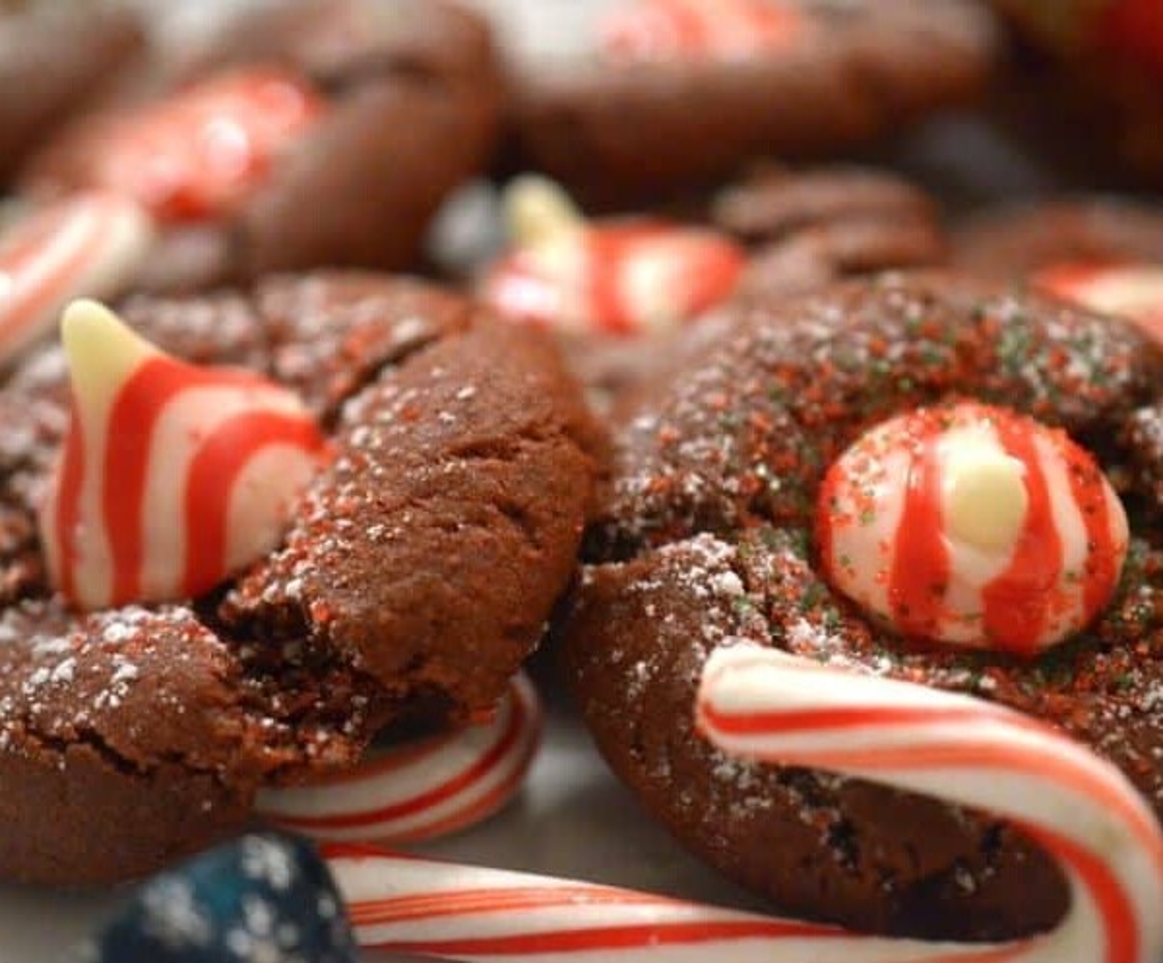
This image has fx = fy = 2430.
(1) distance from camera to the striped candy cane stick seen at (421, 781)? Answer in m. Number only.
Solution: 0.179
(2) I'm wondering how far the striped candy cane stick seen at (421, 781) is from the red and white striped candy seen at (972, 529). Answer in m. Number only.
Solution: 0.045
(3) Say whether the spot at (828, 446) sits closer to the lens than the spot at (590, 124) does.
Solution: yep
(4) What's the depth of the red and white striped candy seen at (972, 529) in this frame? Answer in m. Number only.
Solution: 0.166
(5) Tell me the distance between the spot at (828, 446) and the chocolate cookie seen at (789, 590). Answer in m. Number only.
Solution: 0.013
